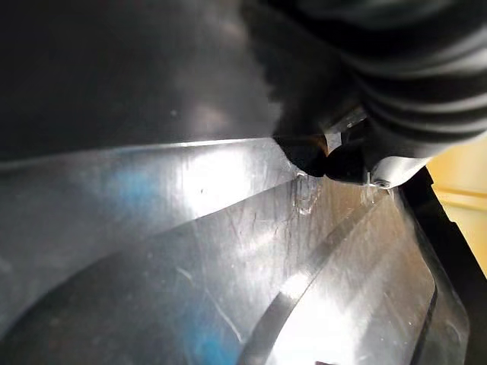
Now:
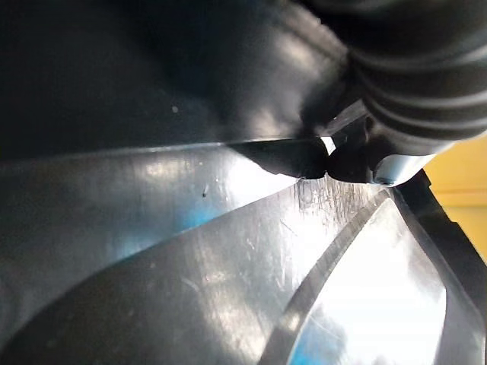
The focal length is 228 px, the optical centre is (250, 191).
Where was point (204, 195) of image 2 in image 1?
moved
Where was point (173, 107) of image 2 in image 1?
on the gripper
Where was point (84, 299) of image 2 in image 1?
on the gripper
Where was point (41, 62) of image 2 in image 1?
on the gripper
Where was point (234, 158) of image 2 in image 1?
moved
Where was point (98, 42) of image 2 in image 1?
on the gripper
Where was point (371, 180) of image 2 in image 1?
on the gripper
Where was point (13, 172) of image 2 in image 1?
on the gripper
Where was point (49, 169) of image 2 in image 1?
on the gripper
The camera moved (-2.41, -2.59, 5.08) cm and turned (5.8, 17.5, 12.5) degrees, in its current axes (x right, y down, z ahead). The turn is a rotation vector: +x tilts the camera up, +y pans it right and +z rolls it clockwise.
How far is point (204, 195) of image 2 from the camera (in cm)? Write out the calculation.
In image 1: it moved, so can't triangulate
Depth ≈ 6.4 cm
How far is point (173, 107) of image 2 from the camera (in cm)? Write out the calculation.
In image 1: it moves with the camera, so can't triangulate
Depth ≈ 5.0 cm
